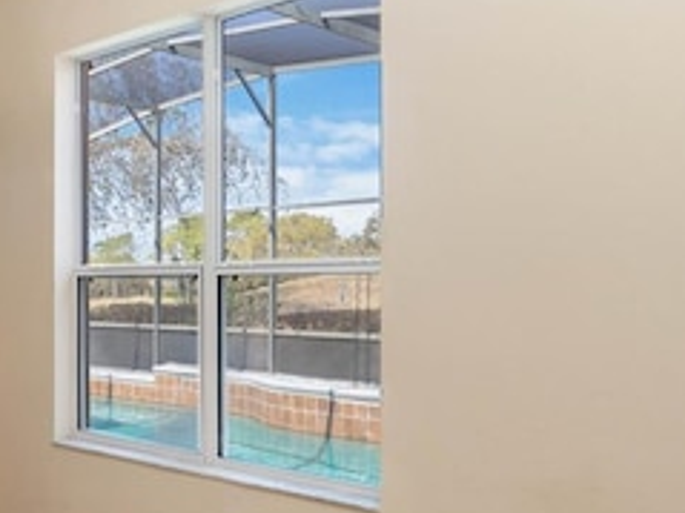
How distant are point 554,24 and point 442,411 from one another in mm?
1149

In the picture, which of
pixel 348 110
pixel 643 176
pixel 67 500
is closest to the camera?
pixel 643 176

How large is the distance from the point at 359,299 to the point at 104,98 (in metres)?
1.78

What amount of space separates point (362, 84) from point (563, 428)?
1.38 metres

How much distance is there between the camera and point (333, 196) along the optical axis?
10.3ft

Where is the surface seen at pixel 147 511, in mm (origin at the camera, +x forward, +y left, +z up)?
(3465, 831, -1083)

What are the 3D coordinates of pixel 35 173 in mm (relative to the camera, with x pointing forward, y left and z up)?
(4030, 1493, 398)

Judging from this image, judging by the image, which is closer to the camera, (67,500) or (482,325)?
(482,325)

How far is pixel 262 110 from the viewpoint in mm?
3408

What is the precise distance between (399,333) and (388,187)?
470 millimetres

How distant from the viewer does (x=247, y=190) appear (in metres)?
3.41

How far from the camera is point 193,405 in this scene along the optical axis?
3524mm

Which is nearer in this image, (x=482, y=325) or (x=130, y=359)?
(x=482, y=325)

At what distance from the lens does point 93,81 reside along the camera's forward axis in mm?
4075

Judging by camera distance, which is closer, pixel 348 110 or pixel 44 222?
pixel 348 110

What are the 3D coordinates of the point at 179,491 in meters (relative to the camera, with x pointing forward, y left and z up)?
(3.37, 0.67, -0.96)

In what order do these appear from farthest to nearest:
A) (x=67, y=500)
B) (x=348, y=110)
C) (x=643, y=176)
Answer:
(x=67, y=500) → (x=348, y=110) → (x=643, y=176)

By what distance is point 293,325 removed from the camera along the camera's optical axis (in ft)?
10.6

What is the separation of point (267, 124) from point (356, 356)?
0.99m

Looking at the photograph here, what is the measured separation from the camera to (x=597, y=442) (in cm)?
239

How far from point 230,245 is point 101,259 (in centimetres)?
85

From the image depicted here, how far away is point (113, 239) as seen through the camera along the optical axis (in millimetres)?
3917

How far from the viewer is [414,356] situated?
2.75m
